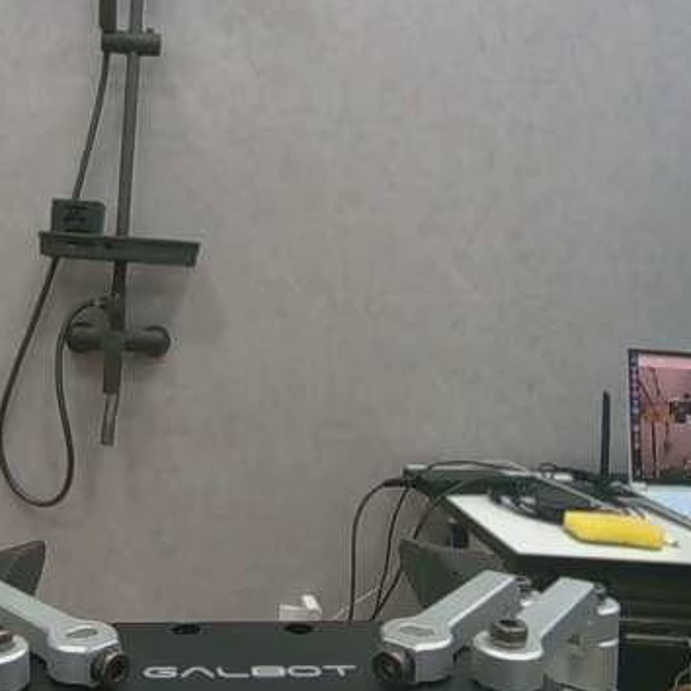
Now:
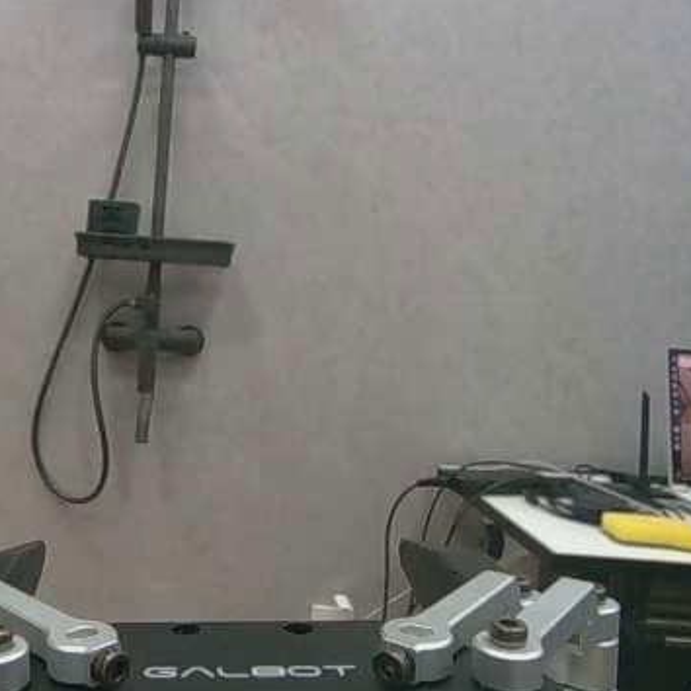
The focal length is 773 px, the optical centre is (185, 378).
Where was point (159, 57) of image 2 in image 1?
[123, 55]
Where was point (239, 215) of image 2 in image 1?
[205, 215]
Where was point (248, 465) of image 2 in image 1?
[215, 466]
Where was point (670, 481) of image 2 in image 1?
[630, 479]
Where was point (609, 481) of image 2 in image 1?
[571, 479]
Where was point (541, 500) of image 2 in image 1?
[505, 499]
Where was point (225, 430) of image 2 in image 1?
[192, 431]
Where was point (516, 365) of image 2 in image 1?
[480, 365]
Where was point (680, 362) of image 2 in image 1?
[639, 361]
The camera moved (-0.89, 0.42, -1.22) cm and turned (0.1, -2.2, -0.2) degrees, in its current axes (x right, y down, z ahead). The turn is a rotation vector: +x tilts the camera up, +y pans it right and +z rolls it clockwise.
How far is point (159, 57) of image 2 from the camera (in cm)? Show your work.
In image 1: (123, 55)
Lens distortion: small
With the camera's turn undone = (123, 55) rotated by (-0.1, 2.2, 0.2) degrees = (154, 57)
Disparity in x = 154 − 159 = -5 px, too small to triangulate
Depth by eye ≈ 140.4 cm
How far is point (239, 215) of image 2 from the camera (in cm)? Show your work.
In image 1: (205, 215)
Lens distortion: small
With the camera's turn undone = (205, 215) rotated by (-0.1, 2.2, 0.2) degrees = (235, 216)
Disparity in x = 235 − 239 = -4 px, too small to triangulate
Depth by eye ≈ 144.3 cm
